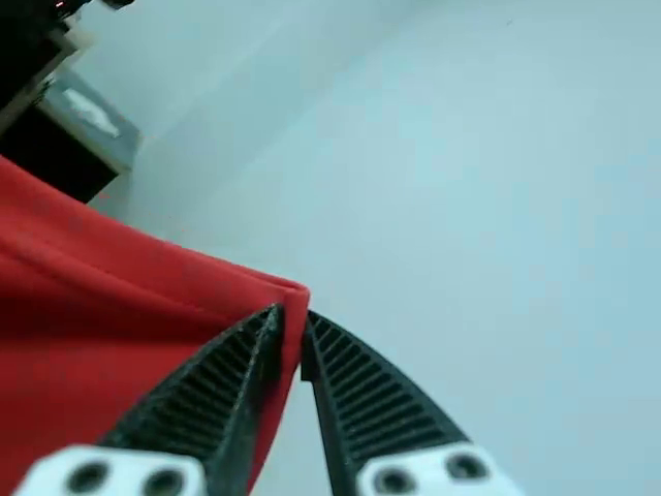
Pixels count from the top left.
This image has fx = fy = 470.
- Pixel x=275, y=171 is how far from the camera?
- approx. 87.0 cm
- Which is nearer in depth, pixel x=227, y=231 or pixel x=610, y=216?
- pixel x=610, y=216
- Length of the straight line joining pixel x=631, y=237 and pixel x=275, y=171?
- approx. 57.2 cm
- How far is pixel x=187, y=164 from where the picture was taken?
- approx. 102.4 cm
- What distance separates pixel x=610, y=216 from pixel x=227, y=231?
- approx. 59.5 cm
